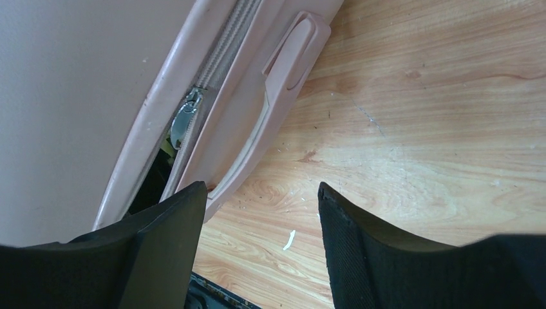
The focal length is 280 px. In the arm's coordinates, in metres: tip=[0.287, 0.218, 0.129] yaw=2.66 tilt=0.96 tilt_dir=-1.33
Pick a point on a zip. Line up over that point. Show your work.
Zip: at (197, 101)
Going straight down, the gripper lands at: (355, 157)
Gap right in the picture ≈ -0.037 m
Gap up in the picture ≈ 0.046 m
Picture right, in the arm's axes = (cos(yaw), sin(yaw)) = (cos(2.66), sin(2.66)) = (-0.886, 0.463)
Picture up, in the arm's axes = (-sin(yaw), cos(yaw)) = (-0.463, -0.886)
Move = gap right × picture right + gap up × picture up = -0.037 × (-0.886, 0.463) + 0.046 × (-0.463, -0.886) = (0.011, -0.058) m
Target = tip + move = (0.287, 0.218) + (0.011, -0.058) = (0.298, 0.160) m
Distance to move = √(0.011² + (-0.058)²) = 0.059 m
Lined up before the move (within 0.02 m)? 0.059 ≥ 0.02, so no
